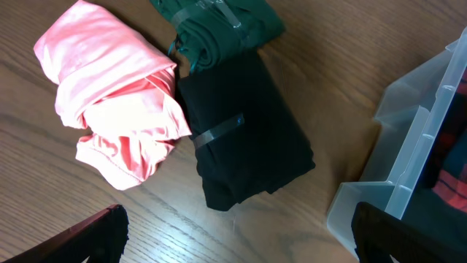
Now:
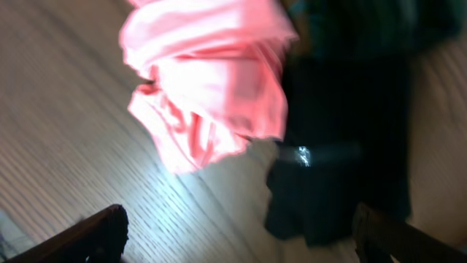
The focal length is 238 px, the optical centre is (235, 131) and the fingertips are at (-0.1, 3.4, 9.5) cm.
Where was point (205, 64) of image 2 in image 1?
[117, 100]
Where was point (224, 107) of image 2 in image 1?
[140, 125]
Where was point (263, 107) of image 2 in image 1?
[168, 115]
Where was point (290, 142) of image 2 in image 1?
[197, 132]
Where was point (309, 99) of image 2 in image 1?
[196, 98]
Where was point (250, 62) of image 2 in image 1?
[148, 90]
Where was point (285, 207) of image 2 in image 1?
[212, 181]
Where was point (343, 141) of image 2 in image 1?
[230, 116]
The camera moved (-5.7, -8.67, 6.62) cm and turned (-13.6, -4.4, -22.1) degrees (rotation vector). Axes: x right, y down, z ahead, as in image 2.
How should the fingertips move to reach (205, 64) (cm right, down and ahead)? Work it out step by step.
Match in image 1: (117, 100)
Lens distortion: small
With the camera's turn undone = (117, 100) rotated by (13.6, 4.4, 22.1) degrees = (162, 1)
Shift in y = 1 − 64 = -63 px
Pixels from centre = 1 − 131 = -130 px
Depth = (focal length × move down − pixels from centre × move ahead) / shift = (238 × (-8.67) − (-130) × 6.62) / (-63) = (-2063.46 − (-860.6)) / (-63) = -1202.86 / (-63) = 19.1 cm
Right of the camera = (x − centre x) × depth / focal length = (205 − 235) × 19.1 / 238 = -2.4 cm
Down from the camera = (y − centre y) × depth / focal length = (64 − 131) × 19.1 / 238 = -5.4 cm
From the fingertips = (right, down, depth) − fingertips = (-2.4, -5.4, 19.1) − (-0.1, 3.4, 9.5) = (-2.3, -8.8, 9.6) cm
Would the fingertips close on that exact spot? no
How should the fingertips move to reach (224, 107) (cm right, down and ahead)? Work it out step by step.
Match in image 1: (140, 125)
Lens distortion: small
With the camera's turn undone = (140, 125) rotated by (13.6, 4.4, 22.1) degrees = (176, 36)
Shift in y = 36 − 107 = -71 px
Pixels from centre = 36 − 131 = -95 px
Depth = (focal length × move down − pixels from centre × move ahead) / shift = (238 × (-8.67) − (-95) × 6.62) / (-71) = (-2063.46 − (-628.9)) / (-71) = -1434.56 / (-71) = 20.2 cm
Right of the camera = (x − centre x) × depth / focal length = (224 − 235) × 20.2 / 238 = -0.9 cm
Down from the camera = (y − centre y) × depth / focal length = (107 − 131) × 20.2 / 238 = -2.0 cm
From the fingertips = (right, down, depth) − fingertips = (-0.9, -2.0, 20.2) − (-0.1, 3.4, 9.5) = (-0.8, -5.4, 10.7) cm
Would the fingertips close on that exact spot? no
